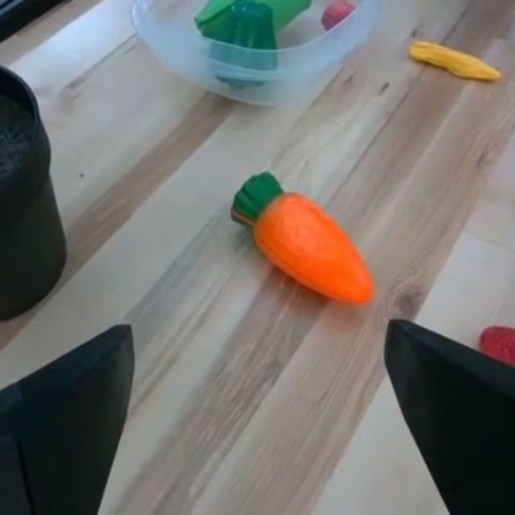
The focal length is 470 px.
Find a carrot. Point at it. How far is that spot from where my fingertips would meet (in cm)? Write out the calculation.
Where the fingertips would meet: at (257, 343), depth ≈ 11.0 cm
Carrot: at (309, 246), depth ≈ 24.0 cm
Forward = object depth - fingertip depth = 24.0 - 11.0 = 13.0 cm
Right of the fingertips ≈ 3.9 cm
Down from the fingertips ≈ -2.7 cm
Straight-line distance = √(forward² + right² + down²) = √(13.0² + 3.9² + (-2.7)²) = 13.8 cm
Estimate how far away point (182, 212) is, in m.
0.297
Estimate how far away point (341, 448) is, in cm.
21.8
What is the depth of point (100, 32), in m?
0.409
